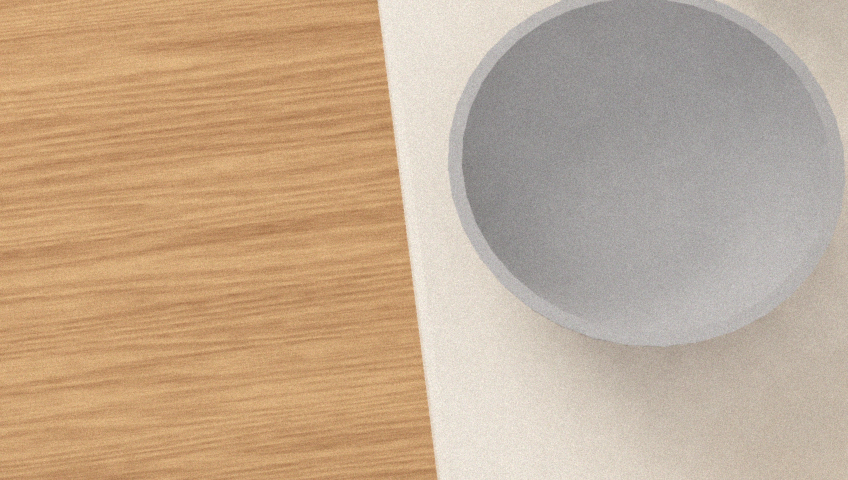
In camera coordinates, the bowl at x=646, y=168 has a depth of 379 millimeters.
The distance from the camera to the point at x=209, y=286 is 1032 millimeters.
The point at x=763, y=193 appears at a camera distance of 372 millimeters.
